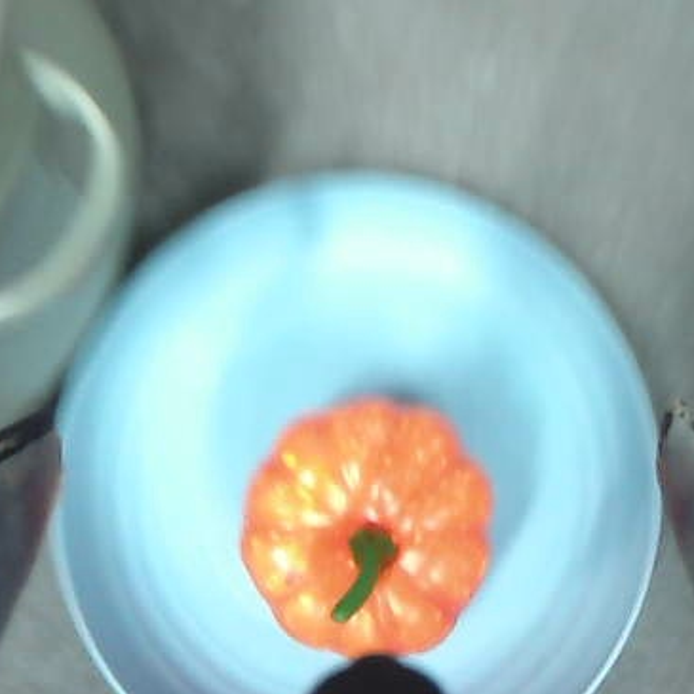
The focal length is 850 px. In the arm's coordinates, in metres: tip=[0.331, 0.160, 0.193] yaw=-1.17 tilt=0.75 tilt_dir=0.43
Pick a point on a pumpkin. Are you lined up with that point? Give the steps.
Pumpkin: pixel (367, 548)
Going straight down, the gripper lands at: (367, 514)
Offset right in the image ≈ 0.000 m
Offset up in the image ≈ -0.010 m
Image right, in the arm's axes = (cos(yaw), sin(yaw)) = (cos(-1.17), sin(-1.17)) = (0.390, -0.921)
Image up, in the arm's axes = (-sin(yaw), cos(yaw)) = (0.921, 0.390)
Move = offset right × image right + offset up × image up = 0.000 × (0.390, -0.921) + (-0.010) × (0.921, 0.390) = (-0.009, -0.004) m
Goal = tip + move = (0.331, 0.160) + (-0.009, -0.004) = (0.322, 0.156) m
Distance to move = √((-0.009)² + (-0.004)²) = 0.010 m
Lined up (within 0.02 m)? 0.010 < 0.02, so yes
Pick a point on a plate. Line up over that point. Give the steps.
Plate: pixel (348, 291)
Going straight down, the gripper lands at: (367, 514)
Offset right in the image ≈ -0.008 m
Offset up in the image ≈ 0.085 m
Image right, in the arm's axes = (cos(yaw), sin(yaw)) = (cos(-1.17), sin(-1.17)) = (0.390, -0.921)
Image up, in the arm's axes = (-sin(yaw), cos(yaw)) = (0.921, 0.390)
Move = offset right × image right + offset up × image up = -0.008 × (0.390, -0.921) + 0.085 × (0.921, 0.390) = (0.075, 0.041) m
Goal = tip + move = (0.331, 0.160) + (0.075, 0.041) = (0.406, 0.201) m
Distance to move = √(0.075² + 0.041²) = 0.085 m
Lined up before moving (within 0.02 m)? 0.085 ≥ 0.02, so no
